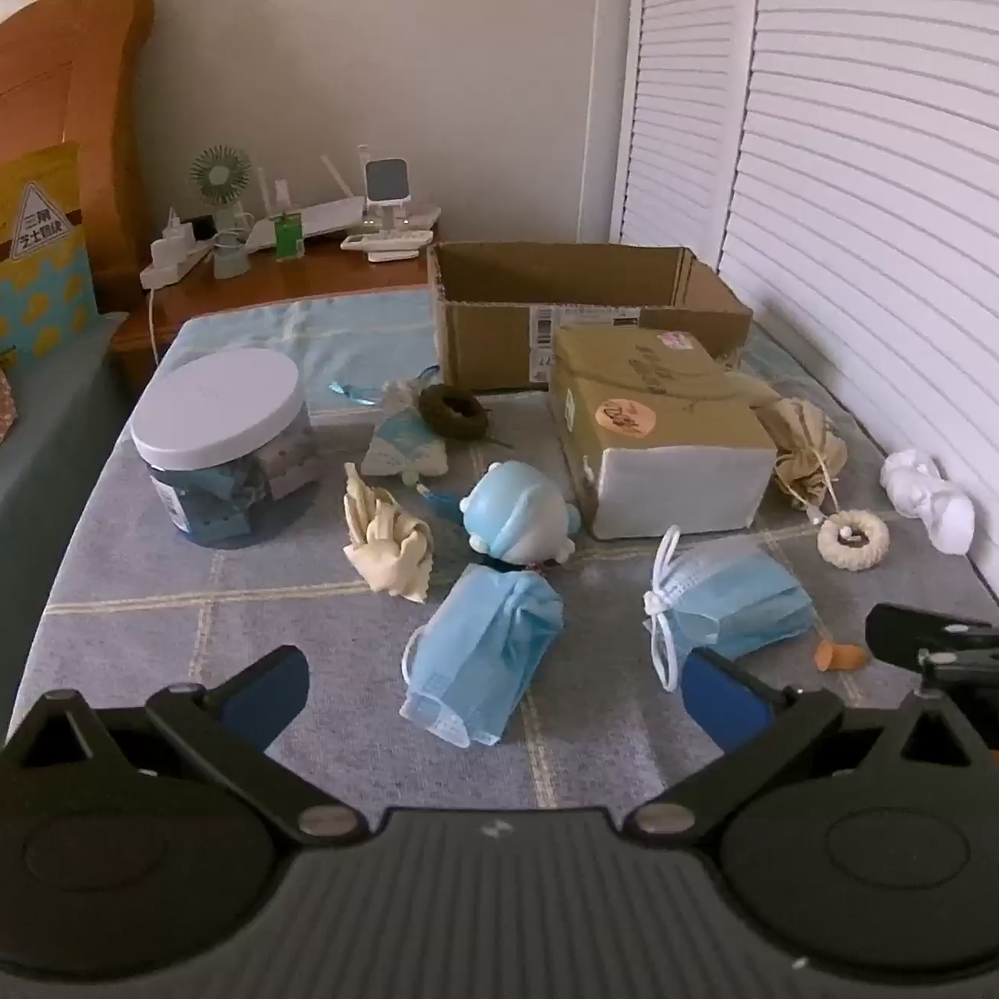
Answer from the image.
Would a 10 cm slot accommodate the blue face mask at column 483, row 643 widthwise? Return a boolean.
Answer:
true
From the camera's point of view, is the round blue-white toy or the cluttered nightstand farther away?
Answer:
the cluttered nightstand
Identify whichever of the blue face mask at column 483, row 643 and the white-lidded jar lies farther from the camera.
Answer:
the white-lidded jar
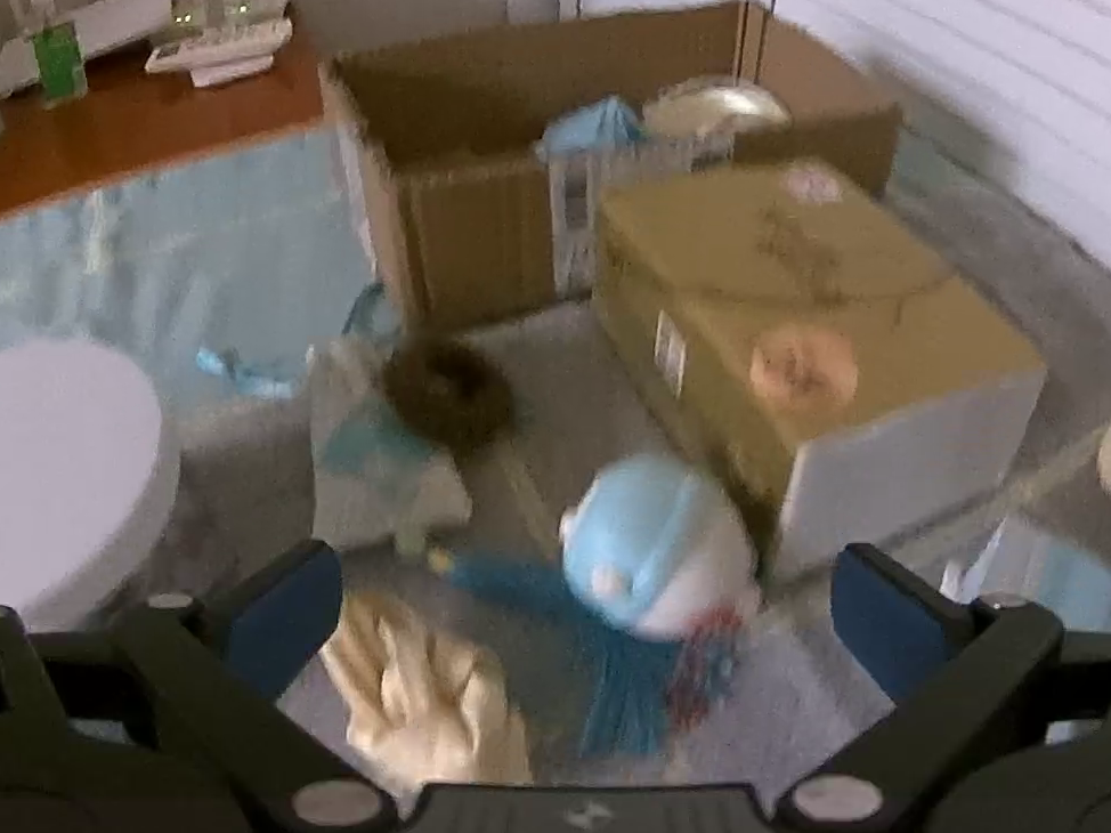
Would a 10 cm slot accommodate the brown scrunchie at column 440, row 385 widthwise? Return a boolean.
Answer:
true
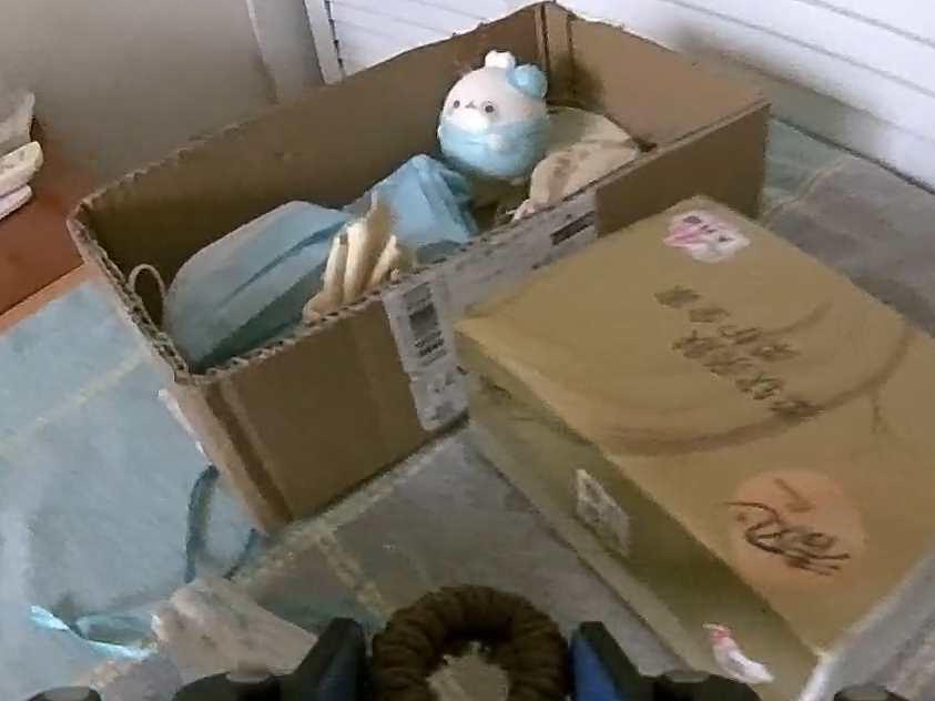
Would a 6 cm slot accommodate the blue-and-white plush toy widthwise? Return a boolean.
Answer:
true
